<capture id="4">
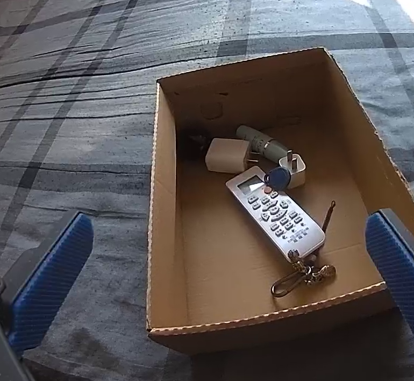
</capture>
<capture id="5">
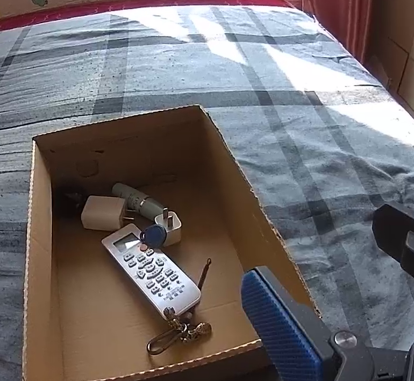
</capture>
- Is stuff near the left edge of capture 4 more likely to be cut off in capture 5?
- Yes
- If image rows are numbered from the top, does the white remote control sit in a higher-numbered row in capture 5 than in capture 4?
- Yes
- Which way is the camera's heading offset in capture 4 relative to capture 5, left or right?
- Left
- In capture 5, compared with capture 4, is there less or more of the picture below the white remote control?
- Less
